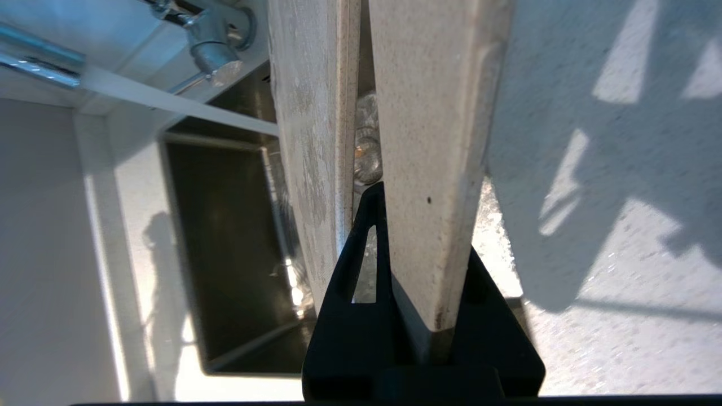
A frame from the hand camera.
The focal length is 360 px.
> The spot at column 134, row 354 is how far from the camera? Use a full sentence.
The z-distance from the camera to the spot at column 134, row 354 is 64.5 centimeters.
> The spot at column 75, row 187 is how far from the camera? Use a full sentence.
The z-distance from the camera to the spot at column 75, row 187 is 64.6 centimeters.
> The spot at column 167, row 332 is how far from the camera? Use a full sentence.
The z-distance from the camera to the spot at column 167, row 332 is 61.9 centimeters.
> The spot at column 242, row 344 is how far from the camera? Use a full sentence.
The z-distance from the camera to the spot at column 242, row 344 is 63.3 centimeters.
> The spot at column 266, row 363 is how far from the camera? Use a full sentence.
The z-distance from the camera to the spot at column 266, row 363 is 54.4 centimeters.
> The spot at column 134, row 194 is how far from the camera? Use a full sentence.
The z-distance from the camera to the spot at column 134, row 194 is 65.2 centimeters.
